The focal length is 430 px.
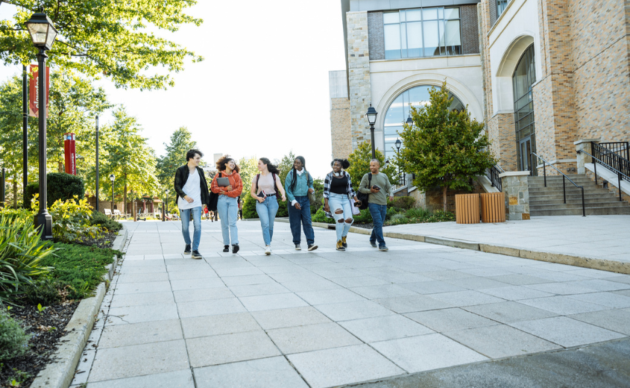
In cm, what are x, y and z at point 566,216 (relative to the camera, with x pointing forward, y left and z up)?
(1471, -863, -76)

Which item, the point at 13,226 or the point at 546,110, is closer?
the point at 13,226

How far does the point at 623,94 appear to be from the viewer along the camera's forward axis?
15977 millimetres

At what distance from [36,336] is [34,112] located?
38.5 ft

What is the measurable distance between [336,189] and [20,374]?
6.58 meters

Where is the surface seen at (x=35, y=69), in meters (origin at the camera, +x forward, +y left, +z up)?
(12.66, 8.27, 3.69)

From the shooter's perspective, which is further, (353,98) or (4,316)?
(353,98)

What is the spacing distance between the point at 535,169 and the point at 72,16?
21123 millimetres

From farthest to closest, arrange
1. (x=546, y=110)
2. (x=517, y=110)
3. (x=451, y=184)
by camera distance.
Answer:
(x=517, y=110), (x=546, y=110), (x=451, y=184)

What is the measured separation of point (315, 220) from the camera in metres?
18.2

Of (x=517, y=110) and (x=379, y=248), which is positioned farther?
(x=517, y=110)

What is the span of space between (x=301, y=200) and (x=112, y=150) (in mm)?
31996

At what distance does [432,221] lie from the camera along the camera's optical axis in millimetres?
15062

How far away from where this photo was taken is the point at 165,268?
6543mm

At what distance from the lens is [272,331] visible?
11.3ft

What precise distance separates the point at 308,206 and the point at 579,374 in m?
6.28

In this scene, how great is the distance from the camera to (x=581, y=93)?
18609mm

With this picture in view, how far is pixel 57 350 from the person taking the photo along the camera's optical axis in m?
2.78

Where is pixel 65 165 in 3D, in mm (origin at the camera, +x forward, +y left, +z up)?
(20516, 11926, 1375)

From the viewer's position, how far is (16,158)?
2534cm

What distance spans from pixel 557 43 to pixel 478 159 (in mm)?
8334

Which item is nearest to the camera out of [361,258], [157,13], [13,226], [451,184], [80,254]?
[13,226]

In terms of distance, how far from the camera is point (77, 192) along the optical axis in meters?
11.1
